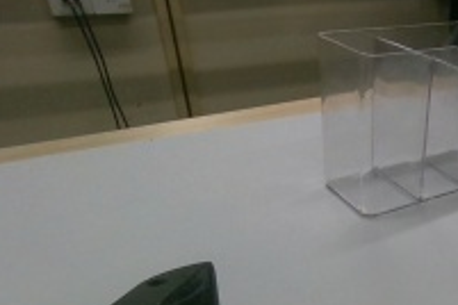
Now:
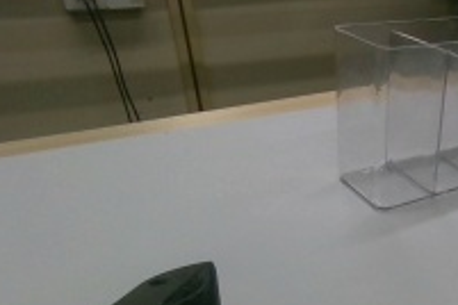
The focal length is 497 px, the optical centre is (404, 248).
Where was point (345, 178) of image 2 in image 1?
[331, 185]
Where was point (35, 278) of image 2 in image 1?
[11, 291]
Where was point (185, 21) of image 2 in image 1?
[174, 27]
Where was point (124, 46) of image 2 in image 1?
[111, 52]
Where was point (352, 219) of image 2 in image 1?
[337, 227]
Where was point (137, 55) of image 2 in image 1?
[125, 61]
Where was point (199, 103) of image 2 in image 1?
[188, 109]
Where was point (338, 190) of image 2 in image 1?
[324, 196]
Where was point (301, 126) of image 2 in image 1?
[288, 132]
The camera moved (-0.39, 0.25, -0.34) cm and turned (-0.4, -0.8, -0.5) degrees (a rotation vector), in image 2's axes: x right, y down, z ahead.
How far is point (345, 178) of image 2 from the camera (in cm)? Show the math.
In image 1: (331, 185)
Lens distortion: small
Without the rotation = (331, 185) rotated by (0.4, 0.8, 0.5) degrees = (339, 181)
Disparity in x = 339 - 345 = -6 px, too small to triangulate
Depth by eye ≈ 33.9 cm
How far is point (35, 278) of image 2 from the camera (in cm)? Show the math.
In image 1: (11, 291)
Lens distortion: small
Without the rotation = (11, 291) rotated by (0.4, 0.8, 0.5) degrees = (22, 284)
Disparity in x = 22 - 35 = -13 px
Pixels from centre = 22 - 404 = -382 px
Depth = (focal length * move right - pixels from centre * move ahead) / disparity = (497 * (-0.39) - (-382) * (-0.34)) / (-13) = (-193.83 - 129.88) / (-13) = -323.71 / (-13) = 24.9 cm
